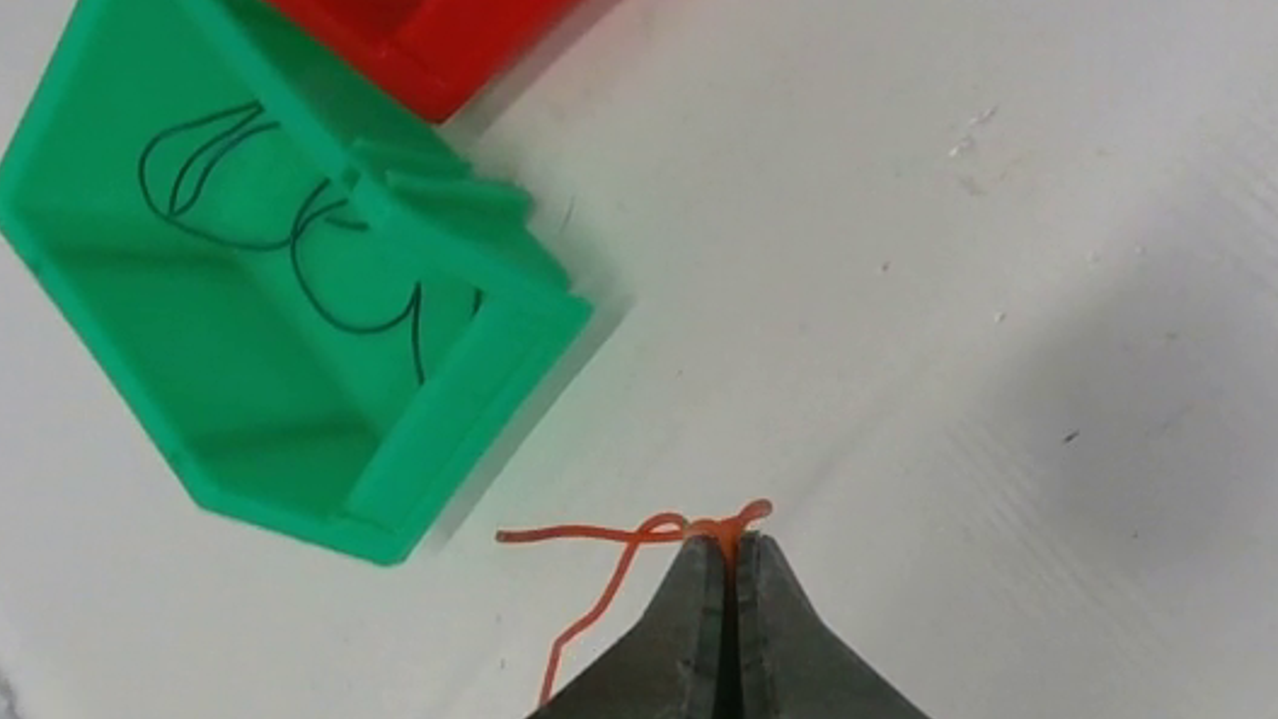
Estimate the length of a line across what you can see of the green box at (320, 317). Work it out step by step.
Real size ~ 18.5 cm
Edge pixels: (35, 99), (487, 444)
Size in pixels = sqrt((487 - 35)**2 + (444 - 99)**2) = 569 px
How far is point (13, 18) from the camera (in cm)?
46.3
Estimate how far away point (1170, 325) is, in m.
0.274
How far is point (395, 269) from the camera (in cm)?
37.9
